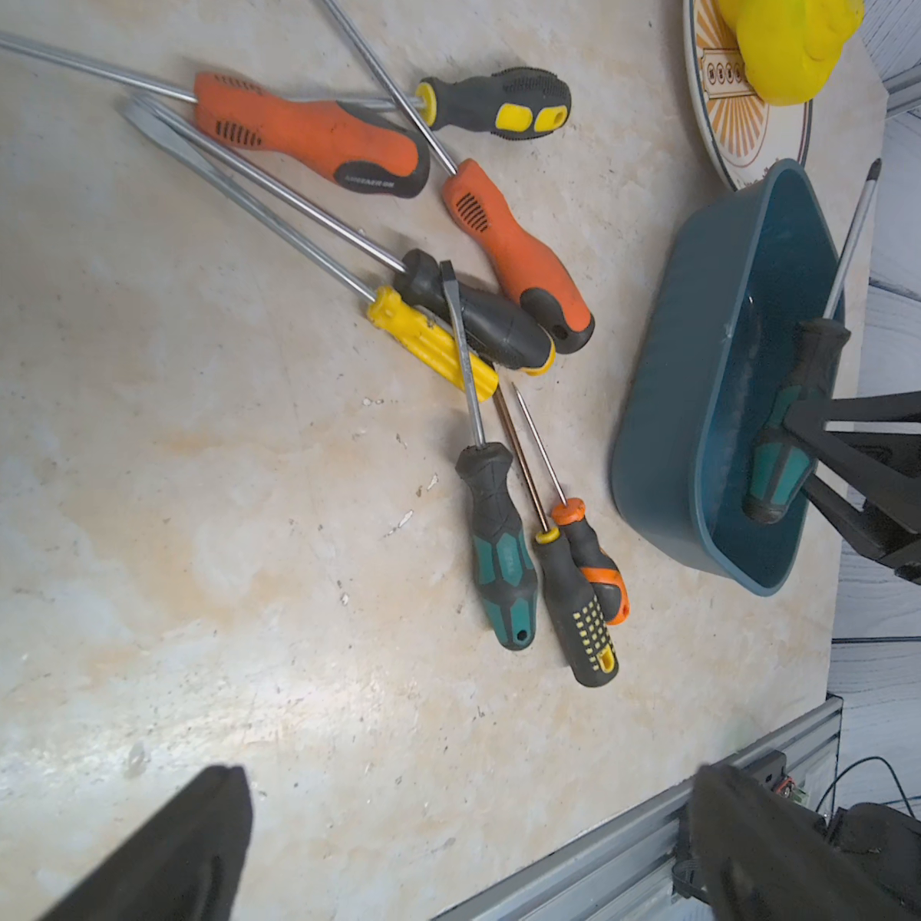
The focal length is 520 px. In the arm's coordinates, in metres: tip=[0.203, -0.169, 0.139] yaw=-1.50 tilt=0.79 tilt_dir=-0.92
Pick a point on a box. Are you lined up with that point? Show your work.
Box: at (657, 384)
Where the gripper would land if lowered straight down: (233, 612)
Offset right in the picture ≈ 0.232 m
Offset up in the picture ≈ 0.091 m
Picture right, in the arm's axes = (cos(yaw), sin(yaw)) = (cos(-1.50), sin(-1.50)) = (0.071, -0.997)
Picture up, in the arm's axes = (-sin(yaw), cos(yaw)) = (0.997, 0.071)
Move = offset right · picture right + offset up · picture up = 0.232 · (0.071, -0.997) + 0.091 · (0.997, 0.071) = (0.107, -0.225) m
New position = tip + move = (0.203, -0.169) + (0.107, -0.225) = (0.310, -0.394) m
Length of the move = √(0.107² + (-0.225)²) = 0.249 m
Lined up (within 0.02 m)? 0.249 ≥ 0.02, so no
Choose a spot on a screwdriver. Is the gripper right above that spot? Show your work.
Screwdriver: at (821, 353)
Where the gripper would land if lowered straight down: (233, 612)
Offset right in the picture ≈ 0.287 m
Offset up in the picture ≈ 0.105 m
Picture right, in the arm's axes = (cos(yaw), sin(yaw)) = (cos(-1.50), sin(-1.50)) = (0.071, -0.997)
Picture up, in the arm's axes = (-sin(yaw), cos(yaw)) = (0.997, 0.071)
Move = offset right · picture right + offset up · picture up = 0.287 · (0.071, -0.997) + 0.105 · (0.997, 0.071) = (0.125, -0.279) m
New position = tip + move = (0.203, -0.169) + (0.125, -0.279) = (0.328, -0.448) m
Length of the move = √(0.125² + (-0.279)²) = 0.306 m
Lined up (within 0.02 m)? 0.306 ≥ 0.02, so no
